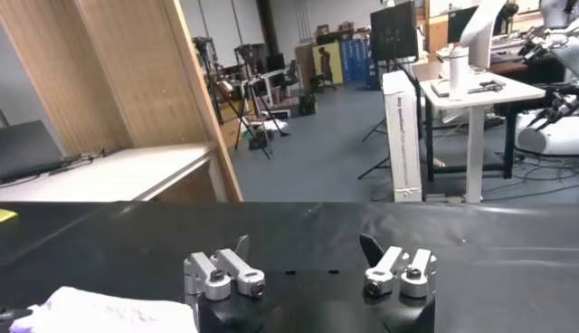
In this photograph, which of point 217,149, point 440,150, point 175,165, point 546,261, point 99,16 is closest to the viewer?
point 546,261

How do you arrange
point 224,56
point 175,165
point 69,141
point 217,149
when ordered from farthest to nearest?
point 224,56
point 69,141
point 217,149
point 175,165

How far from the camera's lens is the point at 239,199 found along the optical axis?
139.4cm

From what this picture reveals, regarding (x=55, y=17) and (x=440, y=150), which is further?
(x=440, y=150)

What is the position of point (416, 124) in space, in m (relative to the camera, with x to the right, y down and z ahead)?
(0.500, -0.187, 1.183)

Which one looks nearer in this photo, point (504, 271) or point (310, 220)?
point (504, 271)

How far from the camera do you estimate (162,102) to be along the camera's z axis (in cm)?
168.9

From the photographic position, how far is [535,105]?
8.232ft

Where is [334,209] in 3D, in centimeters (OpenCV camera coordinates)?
(8.9, 7.8, 61.6)

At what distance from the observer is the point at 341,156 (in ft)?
10.316

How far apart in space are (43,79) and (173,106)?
39.82 inches

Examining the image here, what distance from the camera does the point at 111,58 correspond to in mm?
1632

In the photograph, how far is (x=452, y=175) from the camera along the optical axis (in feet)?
7.372

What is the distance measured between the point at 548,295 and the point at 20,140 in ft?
6.428

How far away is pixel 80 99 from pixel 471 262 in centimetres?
234.1

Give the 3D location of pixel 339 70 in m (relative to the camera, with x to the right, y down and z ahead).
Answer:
(1.126, -2.353, 6.909)

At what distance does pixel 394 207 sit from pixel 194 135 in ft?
4.639

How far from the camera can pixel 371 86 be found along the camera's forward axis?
6540 millimetres

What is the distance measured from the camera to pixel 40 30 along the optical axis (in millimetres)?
1813

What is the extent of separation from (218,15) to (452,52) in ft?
19.604

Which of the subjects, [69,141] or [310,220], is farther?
[69,141]

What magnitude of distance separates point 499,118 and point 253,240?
3402 millimetres

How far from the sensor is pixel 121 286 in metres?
0.523
